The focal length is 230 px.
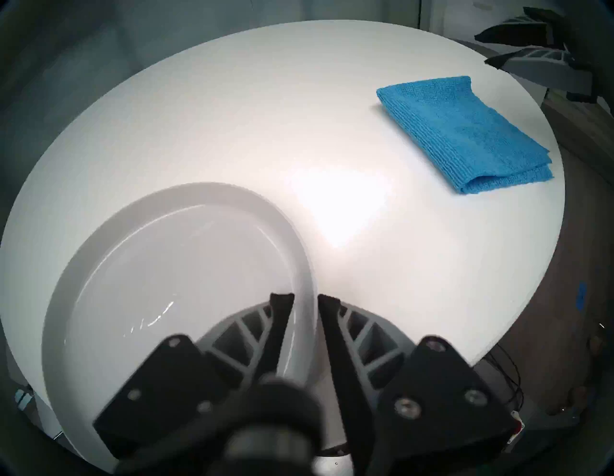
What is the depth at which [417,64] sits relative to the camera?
0.996ft

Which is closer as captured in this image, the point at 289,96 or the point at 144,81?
the point at 289,96

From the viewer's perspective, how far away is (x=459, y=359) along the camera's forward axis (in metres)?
0.06

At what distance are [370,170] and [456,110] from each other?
12.6cm

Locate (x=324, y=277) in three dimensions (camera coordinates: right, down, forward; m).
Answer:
(0.011, 0.024, 0.135)

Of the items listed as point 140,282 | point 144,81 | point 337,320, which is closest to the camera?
point 337,320

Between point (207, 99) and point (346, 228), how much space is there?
0.973ft

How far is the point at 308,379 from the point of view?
10.9cm

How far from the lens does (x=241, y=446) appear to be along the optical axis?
4.0 cm

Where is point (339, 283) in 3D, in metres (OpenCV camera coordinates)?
(0.020, 0.027, 0.132)

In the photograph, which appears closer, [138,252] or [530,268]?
[530,268]

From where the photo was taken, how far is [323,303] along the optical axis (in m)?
0.11

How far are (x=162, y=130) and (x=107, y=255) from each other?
184 millimetres

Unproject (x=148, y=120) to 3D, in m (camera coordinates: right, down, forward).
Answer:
(-0.230, -0.170, 0.306)

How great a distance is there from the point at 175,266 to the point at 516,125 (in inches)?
13.51

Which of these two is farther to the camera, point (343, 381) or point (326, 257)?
point (326, 257)

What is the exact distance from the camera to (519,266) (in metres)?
0.12

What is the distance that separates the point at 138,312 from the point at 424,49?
0.53m

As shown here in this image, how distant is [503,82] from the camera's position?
26.2 centimetres

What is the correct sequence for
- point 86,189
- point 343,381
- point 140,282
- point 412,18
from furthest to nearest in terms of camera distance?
point 412,18 → point 86,189 → point 140,282 → point 343,381

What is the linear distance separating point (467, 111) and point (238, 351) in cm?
27.9

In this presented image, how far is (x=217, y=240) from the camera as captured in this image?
162 millimetres

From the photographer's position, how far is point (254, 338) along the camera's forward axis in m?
0.08
